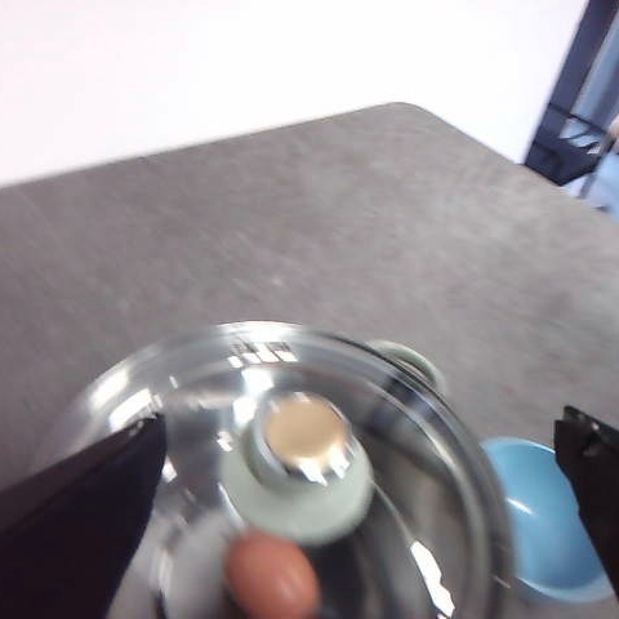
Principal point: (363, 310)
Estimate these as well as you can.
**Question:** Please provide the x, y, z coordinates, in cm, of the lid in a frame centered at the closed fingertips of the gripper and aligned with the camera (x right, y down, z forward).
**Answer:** (-10.0, 2.1, 22.7)

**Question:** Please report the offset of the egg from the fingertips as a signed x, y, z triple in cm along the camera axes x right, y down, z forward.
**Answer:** (-4.9, 11.9, 18.8)

